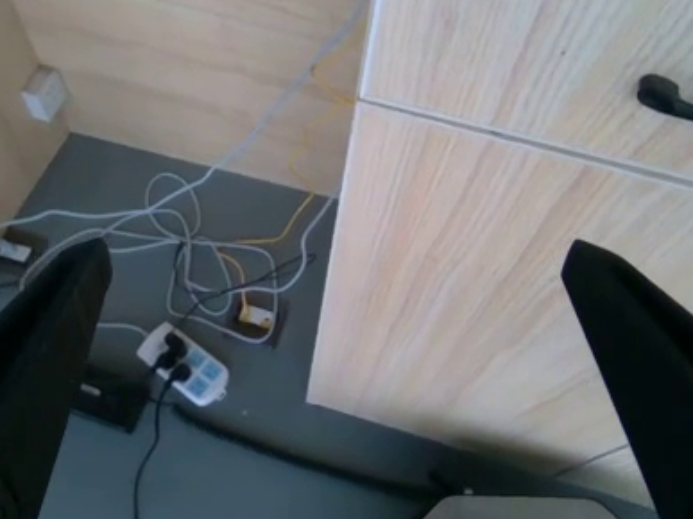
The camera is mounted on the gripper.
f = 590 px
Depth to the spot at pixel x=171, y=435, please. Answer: about 99.1 cm
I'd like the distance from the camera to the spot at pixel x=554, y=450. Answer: about 90.2 cm
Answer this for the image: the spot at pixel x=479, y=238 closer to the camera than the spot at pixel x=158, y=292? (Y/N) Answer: Y
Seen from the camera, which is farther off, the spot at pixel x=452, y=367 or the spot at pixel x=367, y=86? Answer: the spot at pixel x=452, y=367
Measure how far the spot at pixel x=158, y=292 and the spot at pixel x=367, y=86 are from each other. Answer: about 80.1 cm
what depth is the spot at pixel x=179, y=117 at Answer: about 113.6 cm
